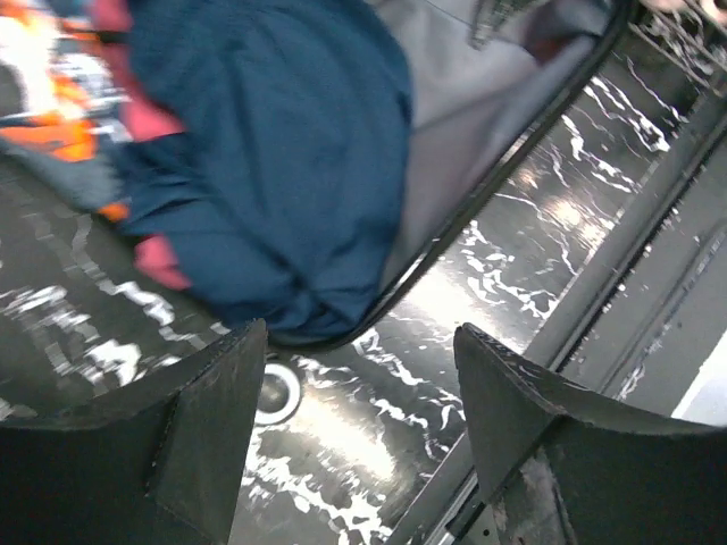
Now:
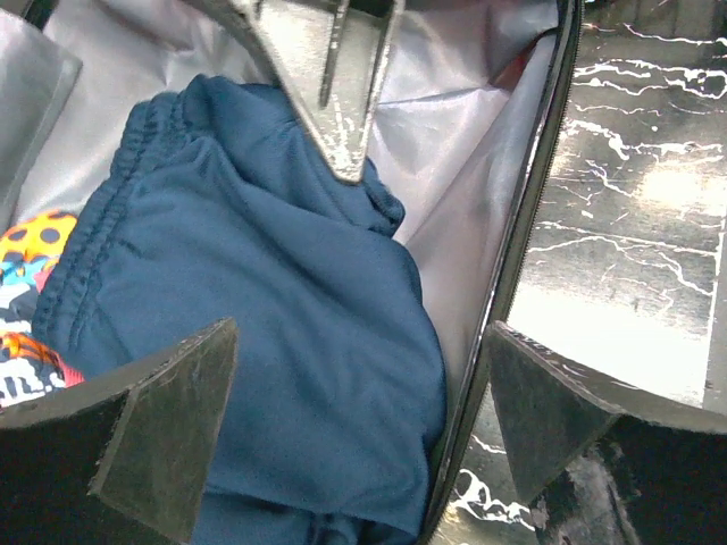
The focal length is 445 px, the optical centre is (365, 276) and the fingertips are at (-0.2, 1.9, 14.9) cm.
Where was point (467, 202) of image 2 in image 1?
[472, 127]
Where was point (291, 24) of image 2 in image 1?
out of view
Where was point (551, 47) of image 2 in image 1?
[588, 48]
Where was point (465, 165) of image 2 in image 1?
[481, 99]
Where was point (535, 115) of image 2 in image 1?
[552, 92]
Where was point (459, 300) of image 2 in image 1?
[435, 195]
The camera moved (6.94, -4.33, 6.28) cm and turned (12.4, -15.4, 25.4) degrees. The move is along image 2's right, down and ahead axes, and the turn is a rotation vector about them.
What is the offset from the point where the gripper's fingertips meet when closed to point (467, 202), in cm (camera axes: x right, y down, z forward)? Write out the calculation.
In image 1: (472, 127)
Lens distortion: small
Without the rotation = (472, 127) rotated by (-12.4, 15.4, -25.4) degrees = (537, 160)
Shift in x = 537 − 467 = 70 px
Pixels from centre = 537 − 365 = 172 px
Depth = (focal length × move right − pixels from centre × move ahead) ÷ shift = (445 × 6.94 − 172 × 6.28) ÷ 70 = (3088.3 − 1080.16) ÷ 70 = 2008.14 ÷ 70 = 28.7 cm
Right of the camera = (x − centre x) × depth ÷ focal length = (467 − 365) × 28.7 ÷ 445 = 6.6 cm
Down from the camera = (y − centre y) × depth ÷ focal length = (202 − 276) × 28.7 ÷ 445 = -4.8 cm
From the fingertips = (right, down, depth) − fingertips = (6.6, -4.8, 28.7) − (-0.2, 1.9, 14.9) = (6.8, -6.7, 13.8) cm
Would closing now pinch that exact spot? no
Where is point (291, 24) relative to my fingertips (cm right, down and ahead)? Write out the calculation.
In image 1: out of view, so can't triangulate
Depth ≈ 18.2 cm
Right of the camera ≈ -3.1 cm
Down from the camera ≈ -10.5 cm
From the fingertips = (right, down, depth) − fingertips = (-3.1, -10.5, 18.2) − (-0.2, 1.9, 14.9) = (-2.9, -12.4, 3.3) cm
Would closing now pinch that exact spot? no
